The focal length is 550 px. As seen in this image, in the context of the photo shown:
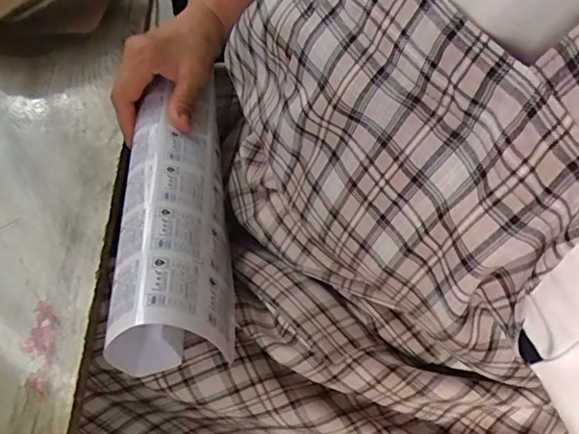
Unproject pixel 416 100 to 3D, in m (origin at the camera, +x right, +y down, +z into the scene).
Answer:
(0.049, -0.045, 0.211)

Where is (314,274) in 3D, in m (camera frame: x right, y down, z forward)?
(0.018, 0.041, 0.395)

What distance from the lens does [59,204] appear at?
1.449ft

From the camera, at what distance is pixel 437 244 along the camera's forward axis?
226 mm

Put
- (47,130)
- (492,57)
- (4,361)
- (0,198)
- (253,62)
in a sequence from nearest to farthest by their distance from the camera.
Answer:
(492,57), (253,62), (4,361), (0,198), (47,130)

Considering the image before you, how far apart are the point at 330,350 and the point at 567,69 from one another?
242 mm

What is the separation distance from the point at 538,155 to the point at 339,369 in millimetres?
217

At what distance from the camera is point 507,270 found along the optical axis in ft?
0.686

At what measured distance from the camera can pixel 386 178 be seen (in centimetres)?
23.9

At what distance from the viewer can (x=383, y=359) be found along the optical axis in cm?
35.6

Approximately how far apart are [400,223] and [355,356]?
145mm

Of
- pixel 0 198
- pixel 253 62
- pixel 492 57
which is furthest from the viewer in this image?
pixel 0 198

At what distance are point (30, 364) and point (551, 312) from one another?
317 millimetres

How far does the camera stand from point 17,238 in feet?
1.394

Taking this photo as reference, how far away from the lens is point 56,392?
1.134 feet

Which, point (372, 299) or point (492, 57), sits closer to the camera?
point (492, 57)

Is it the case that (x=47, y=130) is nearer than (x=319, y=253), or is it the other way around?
(x=319, y=253)

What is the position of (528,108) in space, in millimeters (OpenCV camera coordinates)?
(76, -35, 174)

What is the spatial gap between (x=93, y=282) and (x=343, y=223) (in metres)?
0.209

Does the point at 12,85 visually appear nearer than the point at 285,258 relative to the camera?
No

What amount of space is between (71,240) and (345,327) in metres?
0.218

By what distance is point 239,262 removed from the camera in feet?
1.393

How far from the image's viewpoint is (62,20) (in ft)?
1.771
